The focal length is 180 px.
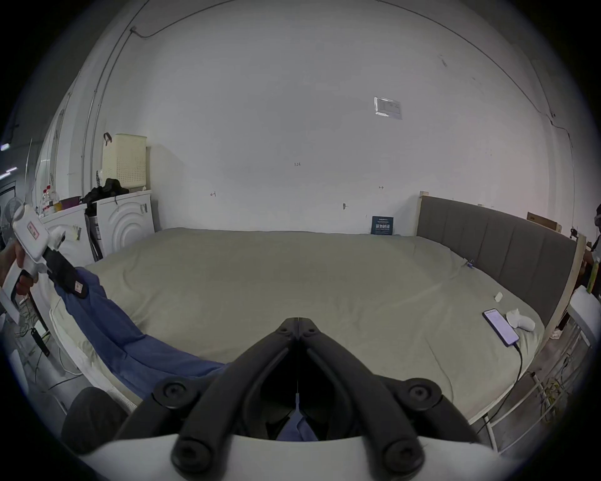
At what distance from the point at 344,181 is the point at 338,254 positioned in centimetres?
62.1

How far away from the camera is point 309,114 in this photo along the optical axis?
3.446 feet

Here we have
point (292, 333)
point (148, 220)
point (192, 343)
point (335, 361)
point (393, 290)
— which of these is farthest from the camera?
point (148, 220)

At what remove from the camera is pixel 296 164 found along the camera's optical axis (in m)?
1.165

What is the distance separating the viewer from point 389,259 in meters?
0.748

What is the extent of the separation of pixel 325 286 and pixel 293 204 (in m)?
0.810

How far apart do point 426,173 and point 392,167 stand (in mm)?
317

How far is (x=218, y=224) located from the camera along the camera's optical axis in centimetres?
130.5

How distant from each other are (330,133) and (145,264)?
52.91 inches

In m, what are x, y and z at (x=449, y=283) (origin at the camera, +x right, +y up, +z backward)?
(0.553, -0.160, -0.499)

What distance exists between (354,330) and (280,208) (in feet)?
3.366

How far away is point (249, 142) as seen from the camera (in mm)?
1122

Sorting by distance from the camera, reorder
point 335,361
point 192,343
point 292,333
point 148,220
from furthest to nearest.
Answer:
point 148,220 → point 192,343 → point 292,333 → point 335,361

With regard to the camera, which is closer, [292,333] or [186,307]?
[292,333]

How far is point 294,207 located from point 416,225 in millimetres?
964

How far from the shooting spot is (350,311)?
43.4cm

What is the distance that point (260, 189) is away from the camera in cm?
122.2

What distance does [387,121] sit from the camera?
1031 mm

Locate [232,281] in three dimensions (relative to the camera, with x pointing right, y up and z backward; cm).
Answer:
(-23.0, -13.8, -56.0)

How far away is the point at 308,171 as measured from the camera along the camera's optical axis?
117.6 centimetres

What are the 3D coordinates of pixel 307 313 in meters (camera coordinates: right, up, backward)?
(0.017, -0.186, -0.430)

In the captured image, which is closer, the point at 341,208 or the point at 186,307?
the point at 186,307
